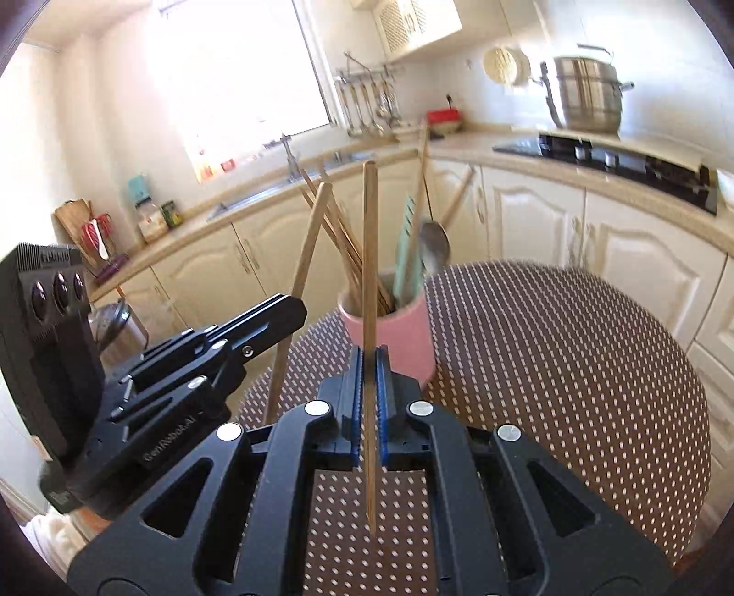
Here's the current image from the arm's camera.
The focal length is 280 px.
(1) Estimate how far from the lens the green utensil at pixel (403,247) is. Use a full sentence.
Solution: The picture puts the green utensil at pixel (403,247) at a depth of 25.4 centimetres.
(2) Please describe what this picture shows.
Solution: A dark robotic gripper holds a thin wooden stick in front of a pink container of utensils on a dark polka-dotted surface, with a second robotic arm at the left and cream-coloured kitchen cabinets in the background.
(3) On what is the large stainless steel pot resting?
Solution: On the black gas stove
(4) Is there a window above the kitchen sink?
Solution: Yes, there is a bright window above the sink.
